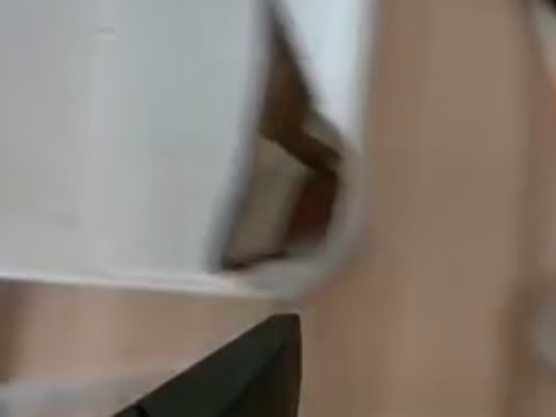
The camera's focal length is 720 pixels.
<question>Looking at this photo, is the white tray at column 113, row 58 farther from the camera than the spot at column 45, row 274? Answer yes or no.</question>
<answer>Yes.</answer>
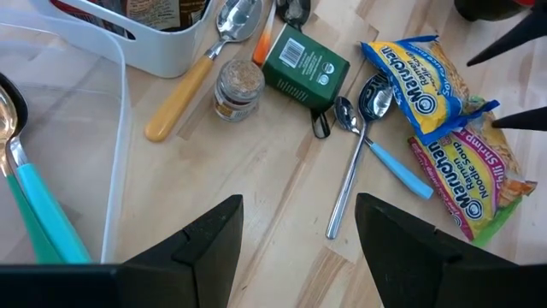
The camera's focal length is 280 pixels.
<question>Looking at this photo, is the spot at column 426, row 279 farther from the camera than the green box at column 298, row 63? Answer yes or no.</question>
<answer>No.</answer>
